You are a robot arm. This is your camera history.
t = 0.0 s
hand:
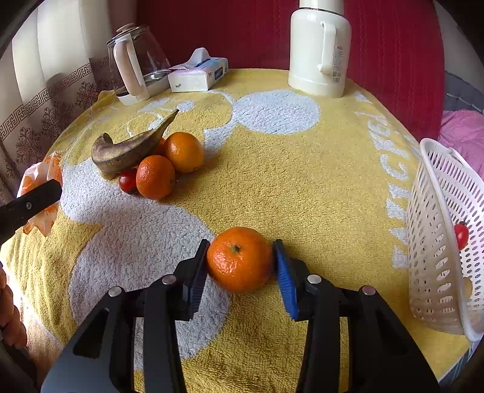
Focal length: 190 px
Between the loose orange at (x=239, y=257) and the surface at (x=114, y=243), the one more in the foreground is the loose orange at (x=239, y=257).
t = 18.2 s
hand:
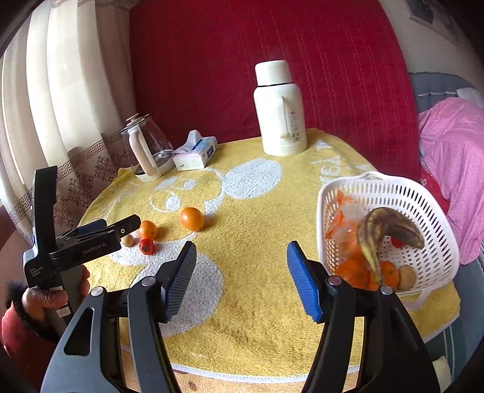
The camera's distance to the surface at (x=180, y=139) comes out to 1052 mm.
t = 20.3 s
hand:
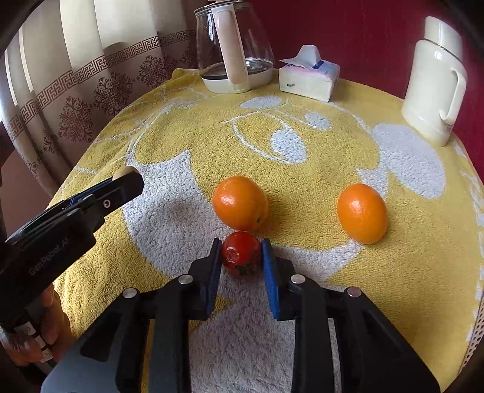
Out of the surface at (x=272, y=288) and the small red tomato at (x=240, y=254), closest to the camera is the surface at (x=272, y=288).
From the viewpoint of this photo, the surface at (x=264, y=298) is 108 mm away.
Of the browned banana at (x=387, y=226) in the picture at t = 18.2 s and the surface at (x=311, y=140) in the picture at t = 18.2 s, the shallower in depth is the browned banana at (x=387, y=226) in the picture at t = 18.2 s.
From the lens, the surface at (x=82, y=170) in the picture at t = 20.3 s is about 224 mm away.
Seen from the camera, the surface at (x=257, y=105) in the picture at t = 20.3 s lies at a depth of 252 mm.
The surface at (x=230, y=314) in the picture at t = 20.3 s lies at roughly 103 mm from the camera.
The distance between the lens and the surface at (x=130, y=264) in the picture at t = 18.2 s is 268 mm.
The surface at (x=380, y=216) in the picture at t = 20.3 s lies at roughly 97 mm from the camera.
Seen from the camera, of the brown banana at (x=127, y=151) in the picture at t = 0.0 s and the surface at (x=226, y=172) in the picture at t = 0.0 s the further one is the surface at (x=226, y=172) in the picture at t = 0.0 s.
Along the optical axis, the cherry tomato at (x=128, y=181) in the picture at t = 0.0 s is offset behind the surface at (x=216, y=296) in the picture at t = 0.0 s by 45 mm.
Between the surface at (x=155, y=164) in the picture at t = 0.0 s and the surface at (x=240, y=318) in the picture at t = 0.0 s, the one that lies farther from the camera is the surface at (x=155, y=164) in the picture at t = 0.0 s.
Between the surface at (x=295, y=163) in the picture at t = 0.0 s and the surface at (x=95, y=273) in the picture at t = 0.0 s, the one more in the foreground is the surface at (x=95, y=273) in the picture at t = 0.0 s.
